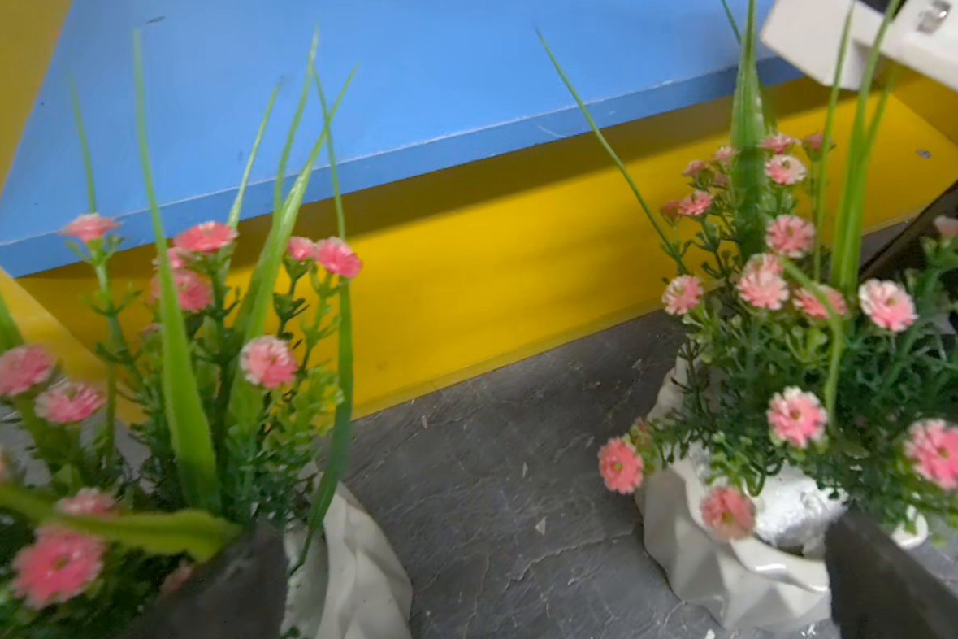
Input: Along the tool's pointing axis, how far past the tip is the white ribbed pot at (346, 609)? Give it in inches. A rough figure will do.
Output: 1
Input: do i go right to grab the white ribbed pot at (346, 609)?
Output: no
